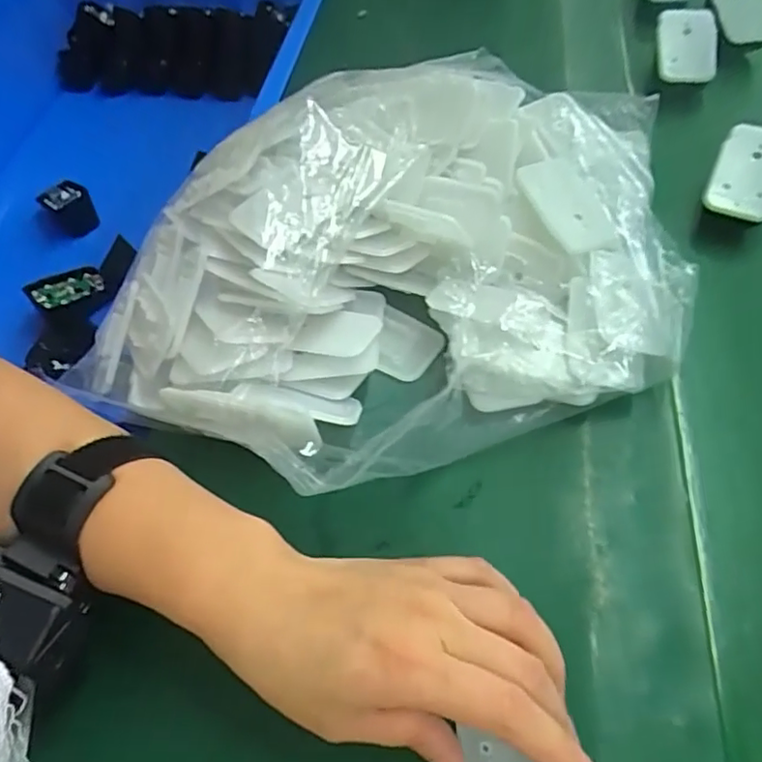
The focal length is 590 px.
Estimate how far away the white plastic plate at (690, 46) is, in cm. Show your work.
Edges: (686, 9), (686, 83)
Real span ≈ 5.7 cm
Span in the image = 83 - 9 = 74 px
Depth = focal length × real span / span in the image = 590 × 5.7 / 74 = 45.4 cm
